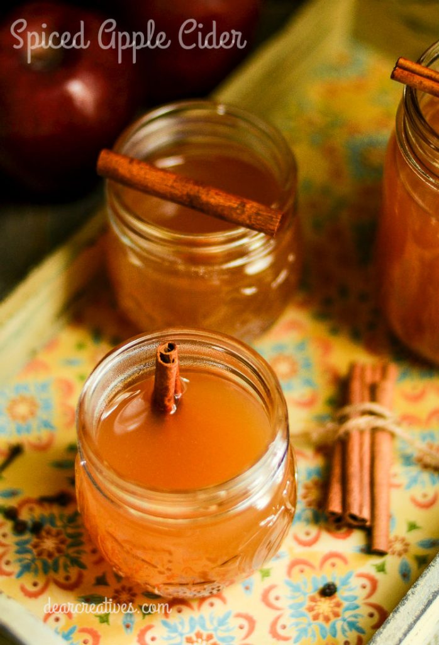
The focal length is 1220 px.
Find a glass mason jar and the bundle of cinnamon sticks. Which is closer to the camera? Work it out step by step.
Glass mason jar: pixel (190, 516), depth ≈ 41.2 cm
Bundle of cinnamon sticks: pixel (364, 460), depth ≈ 48.3 cm
Comparison: 41.2 < 48.3
Closer: glass mason jar
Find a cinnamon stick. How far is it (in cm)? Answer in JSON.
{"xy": [382, 465], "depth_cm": 48.1}
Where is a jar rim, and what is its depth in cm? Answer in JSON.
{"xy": [200, 494], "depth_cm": 40.7}
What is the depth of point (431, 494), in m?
0.483
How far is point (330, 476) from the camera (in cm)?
48.5
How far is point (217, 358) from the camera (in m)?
0.456
